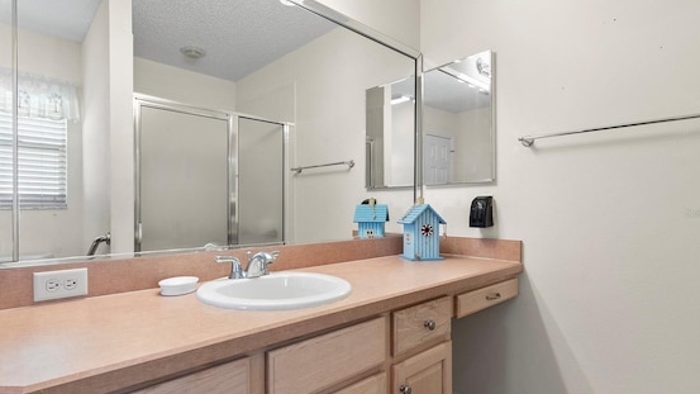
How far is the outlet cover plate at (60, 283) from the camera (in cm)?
101.8
